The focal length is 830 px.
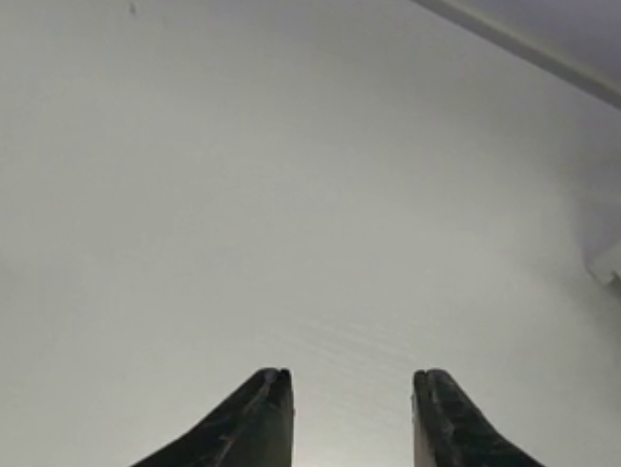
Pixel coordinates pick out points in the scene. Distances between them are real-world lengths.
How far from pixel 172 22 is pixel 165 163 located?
111 millimetres

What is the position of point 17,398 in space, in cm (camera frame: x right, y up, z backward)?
(-13.5, -7.7, -39.0)

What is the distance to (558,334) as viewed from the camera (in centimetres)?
53.1

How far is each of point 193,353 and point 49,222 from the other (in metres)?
0.101

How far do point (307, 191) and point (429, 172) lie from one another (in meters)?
0.097

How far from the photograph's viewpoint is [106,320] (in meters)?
0.425

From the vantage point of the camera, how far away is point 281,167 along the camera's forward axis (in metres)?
0.517

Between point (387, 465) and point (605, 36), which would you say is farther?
point (605, 36)

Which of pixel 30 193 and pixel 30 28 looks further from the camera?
pixel 30 28

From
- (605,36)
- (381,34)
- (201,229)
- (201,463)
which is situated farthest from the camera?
(605,36)

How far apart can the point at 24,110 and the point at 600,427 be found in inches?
15.38

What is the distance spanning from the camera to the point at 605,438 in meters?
0.500

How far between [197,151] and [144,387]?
15.2 centimetres

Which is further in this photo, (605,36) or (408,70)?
(605,36)

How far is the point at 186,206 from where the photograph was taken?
1.566 feet

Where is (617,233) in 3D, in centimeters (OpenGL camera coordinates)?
(23.0, 0.0, -60.4)

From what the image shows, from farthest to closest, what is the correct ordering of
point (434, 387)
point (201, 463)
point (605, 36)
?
point (605, 36)
point (434, 387)
point (201, 463)

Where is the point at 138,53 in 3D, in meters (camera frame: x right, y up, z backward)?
(-0.103, 0.108, -0.521)

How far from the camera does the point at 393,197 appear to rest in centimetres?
53.8

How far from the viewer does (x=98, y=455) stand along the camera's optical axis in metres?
0.389

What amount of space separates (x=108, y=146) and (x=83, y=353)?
126mm

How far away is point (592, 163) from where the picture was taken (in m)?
0.633

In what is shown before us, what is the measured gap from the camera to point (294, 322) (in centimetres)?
46.4
